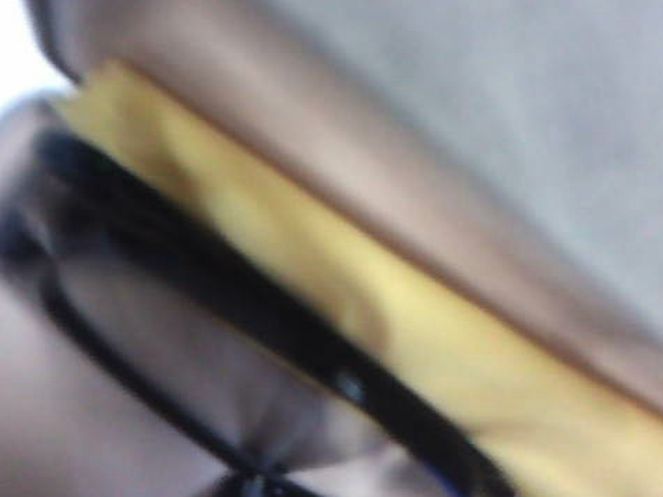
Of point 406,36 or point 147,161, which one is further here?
point 406,36

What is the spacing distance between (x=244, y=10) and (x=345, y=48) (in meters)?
0.023

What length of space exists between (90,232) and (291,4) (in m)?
0.059

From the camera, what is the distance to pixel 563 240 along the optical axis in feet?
0.539

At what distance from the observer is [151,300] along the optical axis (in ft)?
0.372

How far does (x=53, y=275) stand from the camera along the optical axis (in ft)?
0.346

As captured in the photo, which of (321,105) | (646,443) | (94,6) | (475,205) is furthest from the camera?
(646,443)

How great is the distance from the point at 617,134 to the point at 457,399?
8.5cm

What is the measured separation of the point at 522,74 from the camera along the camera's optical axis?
0.515 feet

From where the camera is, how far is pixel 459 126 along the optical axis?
0.147 meters

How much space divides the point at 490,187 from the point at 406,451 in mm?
64

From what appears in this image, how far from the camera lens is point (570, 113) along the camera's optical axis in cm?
16.5

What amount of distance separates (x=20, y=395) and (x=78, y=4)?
66mm

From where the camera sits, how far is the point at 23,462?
10.6 centimetres

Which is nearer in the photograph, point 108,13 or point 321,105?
point 108,13

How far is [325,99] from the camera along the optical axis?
12.9cm

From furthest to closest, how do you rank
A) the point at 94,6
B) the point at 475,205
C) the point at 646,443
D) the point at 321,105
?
the point at 646,443
the point at 475,205
the point at 321,105
the point at 94,6

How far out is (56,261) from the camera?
10.5 centimetres

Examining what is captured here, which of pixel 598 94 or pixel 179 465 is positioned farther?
pixel 598 94

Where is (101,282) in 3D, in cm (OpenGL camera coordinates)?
(-4.0, -0.6, -10.9)

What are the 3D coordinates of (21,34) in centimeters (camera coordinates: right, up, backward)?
(-4.9, 3.4, -10.0)

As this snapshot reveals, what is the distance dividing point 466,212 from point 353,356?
1.71 inches

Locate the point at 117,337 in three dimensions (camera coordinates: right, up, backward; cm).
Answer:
(-3.8, -1.6, -11.1)
